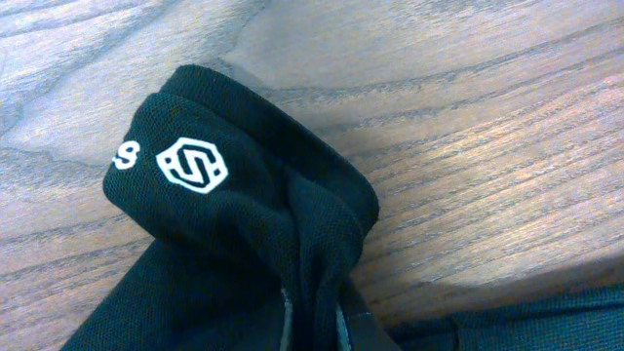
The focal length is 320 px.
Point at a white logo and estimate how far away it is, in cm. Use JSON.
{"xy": [191, 164], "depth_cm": 9.8}
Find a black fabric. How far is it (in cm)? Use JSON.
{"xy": [256, 237], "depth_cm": 9.7}
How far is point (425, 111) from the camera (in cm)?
11.7
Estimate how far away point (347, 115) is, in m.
0.118
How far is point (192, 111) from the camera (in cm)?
10.0
